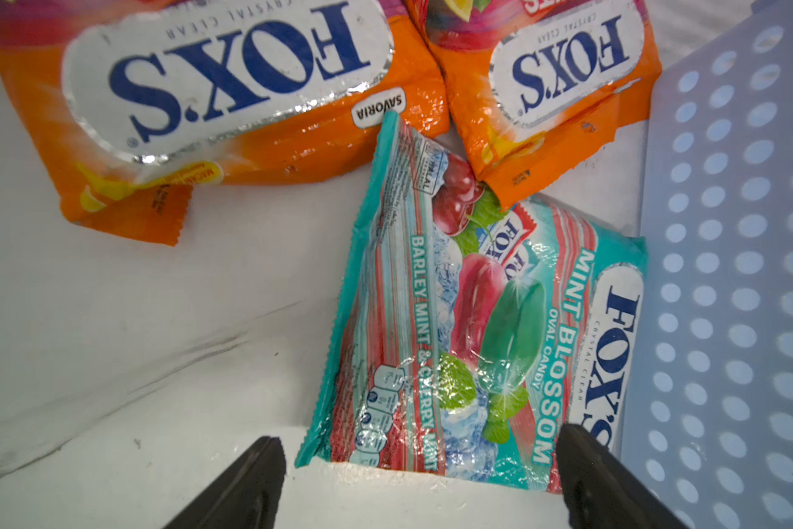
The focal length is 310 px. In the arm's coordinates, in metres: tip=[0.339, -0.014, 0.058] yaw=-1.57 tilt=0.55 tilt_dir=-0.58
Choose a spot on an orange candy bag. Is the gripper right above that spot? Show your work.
Orange candy bag: at (552, 69)
Spot straight below the gripper: (377, 406)
Error right in the image ≈ 0.075 m
Error up in the image ≈ 0.132 m
Image right, in the arm's axes = (cos(yaw), sin(yaw)) = (cos(-1.57), sin(-1.57)) = (0.001, -1.000)
Image up, in the arm's axes = (-sin(yaw), cos(yaw)) = (1.000, 0.001)
Move = error right × image right + error up × image up = 0.075 × (0.001, -1.000) + 0.132 × (1.000, 0.001) = (0.132, -0.075) m
New position = tip + move = (0.339, -0.014) + (0.132, -0.075) = (0.471, -0.089) m
Distance to move = √(0.132² + (-0.075)²) = 0.152 m
Lined up (within 0.02 m)? 0.152 ≥ 0.02, so no
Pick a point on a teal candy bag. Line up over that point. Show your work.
Teal candy bag: at (483, 339)
Spot straight below the gripper: (377, 406)
Error right in the image ≈ 0.051 m
Error up in the image ≈ 0.021 m
Image right, in the arm's axes = (cos(yaw), sin(yaw)) = (cos(-1.57), sin(-1.57)) = (0.001, -1.000)
Image up, in the arm's axes = (-sin(yaw), cos(yaw)) = (1.000, 0.001)
Move = error right × image right + error up × image up = 0.051 × (0.001, -1.000) + 0.021 × (1.000, 0.001) = (0.021, -0.051) m
New position = tip + move = (0.339, -0.014) + (0.021, -0.051) = (0.360, -0.065) m
Distance to move = √(0.021² + (-0.051)²) = 0.055 m
Already lined up (within 0.02 m)? 0.055 ≥ 0.02, so no
